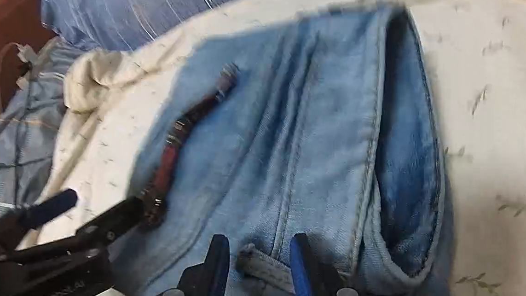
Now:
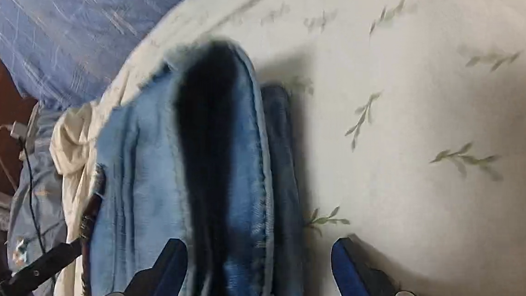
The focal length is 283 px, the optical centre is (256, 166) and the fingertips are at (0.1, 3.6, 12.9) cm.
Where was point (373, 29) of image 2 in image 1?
[484, 51]
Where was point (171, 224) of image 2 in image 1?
[358, 120]
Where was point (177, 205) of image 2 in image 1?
[371, 104]
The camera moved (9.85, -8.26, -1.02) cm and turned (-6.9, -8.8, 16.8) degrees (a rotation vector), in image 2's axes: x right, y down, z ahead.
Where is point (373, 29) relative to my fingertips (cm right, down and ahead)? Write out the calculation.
Same point in image 1: (484, 51)
Lens distortion: too large to triangulate
Depth by eye ~ 12.1 cm
Right of the camera ~ 5.9 cm
Down from the camera ~ -6.9 cm
From the fingertips = (right, down, depth) - fingertips = (5.9, -6.9, 12.1) - (0.1, 3.6, 12.9) = (5.8, -10.5, -0.8) cm
Would closing now pinch that exact spot? no
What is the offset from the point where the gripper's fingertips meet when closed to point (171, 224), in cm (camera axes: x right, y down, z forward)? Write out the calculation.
Same point in image 1: (358, 120)
Lens distortion: small
Without the rotation = (358, 120) rotated by (6.9, 8.8, -16.8) degrees = (389, 43)
Parallax in x = 389 - 171 = 218 px
Pixels from centre = 389 - 256 = 133 px
Depth = (focal length * move right - pixels from centre * move ahead) / parallax = (283 * 9.85 - 133 * (-1.02)) / 218 = (2787.55 - (-135.66)) / 218 = 2923.21 / 218 = 13.4 cm
Right of the camera ~ -4.2 cm
Down from the camera ~ 2.9 cm
From the fingertips = (right, down, depth) - fingertips = (-4.2, 2.9, 13.4) - (0.1, 3.6, 12.9) = (-4.3, -0.7, 0.5) cm
Would closing now pinch that exact spot? maybe
